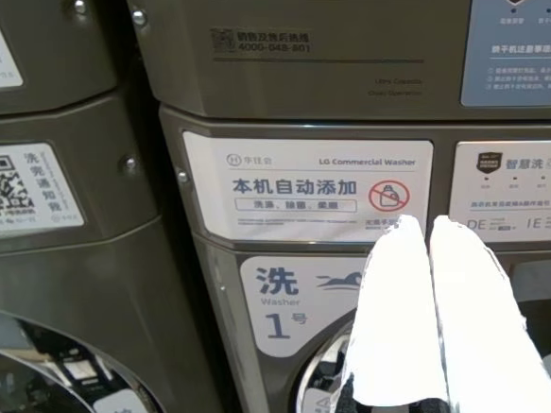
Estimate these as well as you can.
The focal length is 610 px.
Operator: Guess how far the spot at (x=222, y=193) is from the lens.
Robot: Estimated at 0.517m.
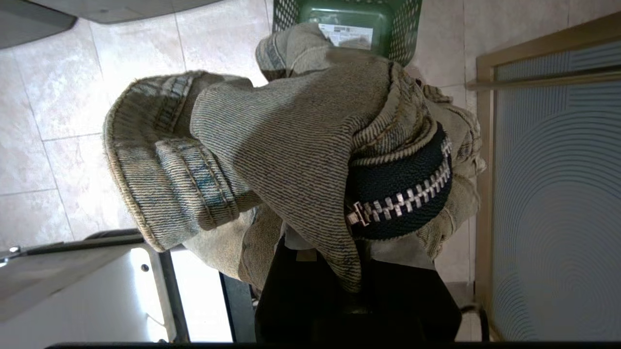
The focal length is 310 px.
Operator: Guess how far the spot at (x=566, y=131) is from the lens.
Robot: Estimated at 0.684m.
